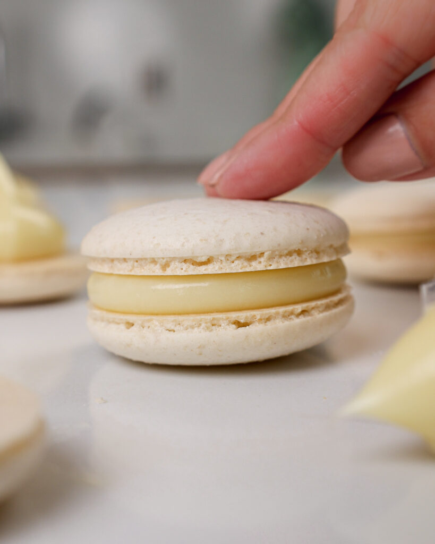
Tip to tip, the cream-colored filling seen at (213, 289) measures about 4.3 cm.
At its longest, the top macaron shell seen at (216, 235) measures roughly 4.5 cm.
The longest visible dimension of the macaron seen at (216, 280) is 4.4 cm.
The longest side of the bottom macaron shell seen at (222, 332) is approximately 4.3 cm.
